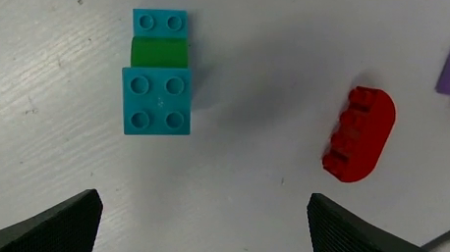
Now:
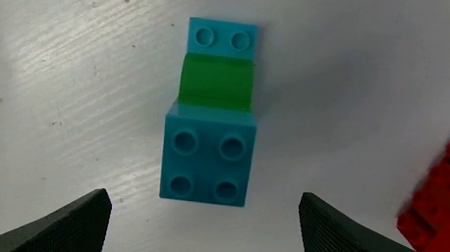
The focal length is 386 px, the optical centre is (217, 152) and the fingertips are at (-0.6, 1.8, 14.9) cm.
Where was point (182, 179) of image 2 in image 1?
[140, 115]
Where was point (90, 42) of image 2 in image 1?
[53, 40]
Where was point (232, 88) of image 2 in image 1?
[172, 58]
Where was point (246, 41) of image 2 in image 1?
[179, 23]
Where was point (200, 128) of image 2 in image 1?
[149, 75]
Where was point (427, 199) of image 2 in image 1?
[340, 138]
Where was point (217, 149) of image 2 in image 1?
[163, 88]
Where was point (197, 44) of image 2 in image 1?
[141, 28]
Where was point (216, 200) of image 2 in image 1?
[167, 130]
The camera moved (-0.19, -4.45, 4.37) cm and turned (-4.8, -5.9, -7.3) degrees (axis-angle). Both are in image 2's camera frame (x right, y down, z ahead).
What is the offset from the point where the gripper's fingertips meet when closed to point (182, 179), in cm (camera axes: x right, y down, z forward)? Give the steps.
Match in image 1: (140, 115)
Lens distortion: small
With the camera's turn undone = (140, 115) rotated by (4.8, 5.9, 7.3) degrees = (187, 76)
Parallax in y = 76 - 179 = -103 px
Pixels from centre = 76 - 152 = -76 px
Depth = (focal length * move down - pixels from centre * move ahead) / parallax = (386 * (-4.45) - (-76) * 4.37) / (-103) = (-1717.7 - (-332.12)) / (-103) = -1385.58 / (-103) = 13.5 cm
Right of the camera = (x - centre x) * depth / focal length = (182 - 217) * 13.5 / 386 = -1.2 cm
Down from the camera = (y - centre y) * depth / focal length = (179 - 152) * 13.5 / 386 = 0.9 cm
Offset = (right, down, depth) - fingertips = (-1.2, 0.9, 13.5) - (-0.6, 1.8, 14.9) = (-0.6, -0.9, -1.4) cm
Between the fingers? maybe
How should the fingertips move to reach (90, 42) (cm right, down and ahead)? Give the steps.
Match in image 1: (53, 40)
Lens distortion: small
With the camera's turn undone = (53, 40) rotated by (4.8, 5.9, 7.3) degrees = (111, -9)
Parallax in y = -9 - 42 = -51 px
Pixels from centre = -9 - 152 = -161 px
Depth = (focal length * move down - pixels from centre * move ahead) / parallax = (386 * (-4.45) - (-161) * 4.37) / (-51) = (-1717.7 - (-703.57)) / (-51) = -1014.13 / (-51) = 19.9 cm
Right of the camera = (x - centre x) * depth / focal length = (90 - 217) * 19.9 / 386 = -6.5 cm
Down from the camera = (y - centre y) * depth / focal length = (42 - 152) * 19.9 / 386 = -5.7 cm
Offset = (right, down, depth) - fingertips = (-6.5, -5.7, 19.9) - (-0.6, 1.8, 14.9) = (-5.9, -7.5, 5.0) cm
Between the fingers? no
